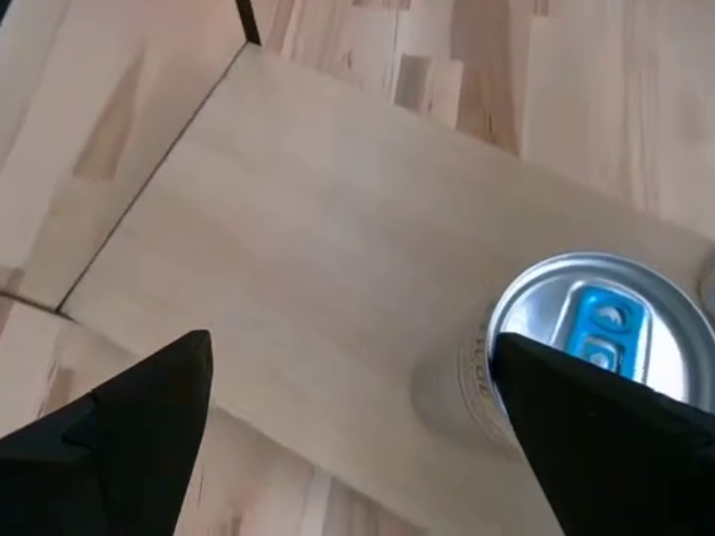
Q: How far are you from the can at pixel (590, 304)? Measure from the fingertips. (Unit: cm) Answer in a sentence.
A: The gap is 5.7 cm.
